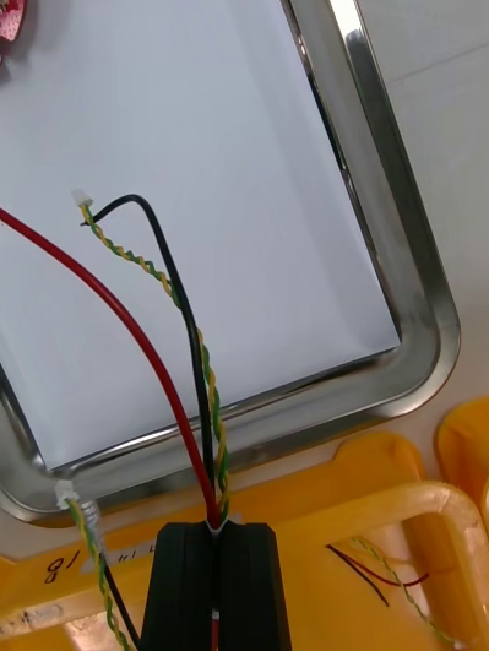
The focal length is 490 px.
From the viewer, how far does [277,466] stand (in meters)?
0.284

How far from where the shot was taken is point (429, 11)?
23.0cm

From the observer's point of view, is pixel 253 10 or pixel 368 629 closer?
pixel 253 10

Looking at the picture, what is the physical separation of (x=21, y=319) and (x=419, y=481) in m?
0.215

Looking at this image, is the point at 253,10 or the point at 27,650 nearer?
the point at 253,10

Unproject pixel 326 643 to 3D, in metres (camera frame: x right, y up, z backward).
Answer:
(0.050, -0.196, -0.309)

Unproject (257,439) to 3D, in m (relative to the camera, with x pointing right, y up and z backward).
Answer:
(0.007, -0.058, -0.252)

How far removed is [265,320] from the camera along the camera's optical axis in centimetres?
26.2

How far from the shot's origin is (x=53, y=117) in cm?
23.5

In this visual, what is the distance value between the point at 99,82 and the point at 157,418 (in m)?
0.181

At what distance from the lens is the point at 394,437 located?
27.8cm

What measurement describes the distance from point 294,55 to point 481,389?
0.666 ft

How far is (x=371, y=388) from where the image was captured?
0.831 feet

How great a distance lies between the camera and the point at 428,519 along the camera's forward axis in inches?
9.53

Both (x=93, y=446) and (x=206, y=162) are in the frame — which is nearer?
(x=206, y=162)

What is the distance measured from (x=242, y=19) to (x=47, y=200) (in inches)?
5.25

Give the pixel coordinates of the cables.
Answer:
[213, 475]

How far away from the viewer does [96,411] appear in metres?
0.273
